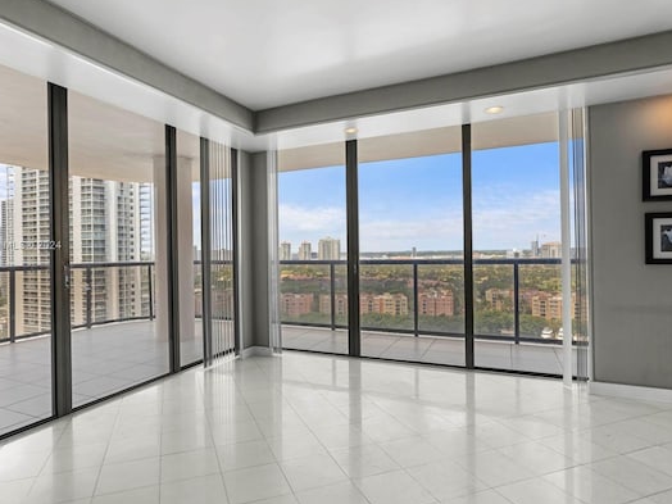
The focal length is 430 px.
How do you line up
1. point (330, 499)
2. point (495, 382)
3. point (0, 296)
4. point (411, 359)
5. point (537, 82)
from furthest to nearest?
point (411, 359), point (495, 382), point (537, 82), point (0, 296), point (330, 499)

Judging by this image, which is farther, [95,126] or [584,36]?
[95,126]

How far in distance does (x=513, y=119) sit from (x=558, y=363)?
8.27ft

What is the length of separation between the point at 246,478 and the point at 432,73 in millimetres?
3234

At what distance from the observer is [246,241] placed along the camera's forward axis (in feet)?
17.1

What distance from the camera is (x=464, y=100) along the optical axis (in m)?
3.54

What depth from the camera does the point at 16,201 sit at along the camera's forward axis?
2.86 metres

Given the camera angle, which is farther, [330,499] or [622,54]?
[622,54]

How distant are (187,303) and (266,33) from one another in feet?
9.59

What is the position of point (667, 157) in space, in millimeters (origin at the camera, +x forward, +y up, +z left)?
(3552, 749, -2598)

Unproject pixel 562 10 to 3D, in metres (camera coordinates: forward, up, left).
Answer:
(2.68, 1.46, -1.36)

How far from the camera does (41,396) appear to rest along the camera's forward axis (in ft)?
10.3

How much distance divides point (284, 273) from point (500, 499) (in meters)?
3.83

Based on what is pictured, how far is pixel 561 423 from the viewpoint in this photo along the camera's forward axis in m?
3.13

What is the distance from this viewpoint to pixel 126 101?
3.23m

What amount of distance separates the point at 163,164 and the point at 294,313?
2.56m

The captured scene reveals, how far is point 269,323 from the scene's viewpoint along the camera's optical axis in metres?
5.18

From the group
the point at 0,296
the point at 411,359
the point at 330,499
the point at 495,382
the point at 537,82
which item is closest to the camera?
the point at 330,499

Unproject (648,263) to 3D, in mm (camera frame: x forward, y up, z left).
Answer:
(3625, -91, -2496)

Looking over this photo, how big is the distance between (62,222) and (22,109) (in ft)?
2.97

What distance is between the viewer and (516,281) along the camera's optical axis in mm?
4626

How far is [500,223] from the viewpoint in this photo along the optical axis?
4.51 metres
